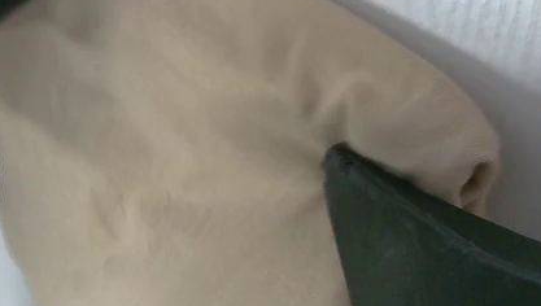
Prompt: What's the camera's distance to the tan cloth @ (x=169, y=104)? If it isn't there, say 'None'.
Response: 19.1 cm

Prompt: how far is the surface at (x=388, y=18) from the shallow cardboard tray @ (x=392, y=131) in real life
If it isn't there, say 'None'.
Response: None

